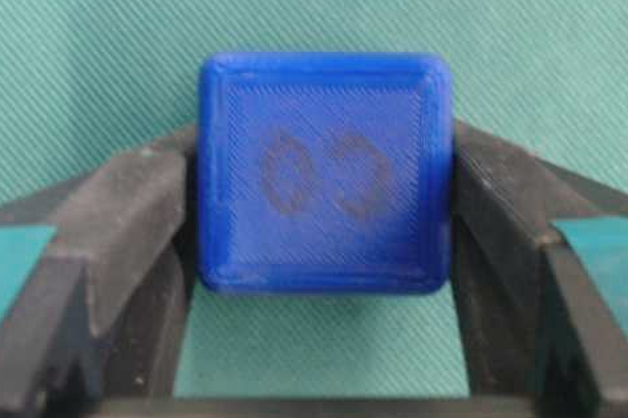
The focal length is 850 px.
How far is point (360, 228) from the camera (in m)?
0.136
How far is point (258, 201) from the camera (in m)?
0.136
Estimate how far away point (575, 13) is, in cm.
18.0
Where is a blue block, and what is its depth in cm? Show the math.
Location: (323, 173)
Endpoints: (198, 172), (449, 174)
Apparent size = sqrt((449 - 198)^2 + (174 - 172)^2) = 251 px
Actual size: about 4.1 cm
Distance = focal length * actual size / apparent size = 850 * 4.1 / 251 = 13.9 cm
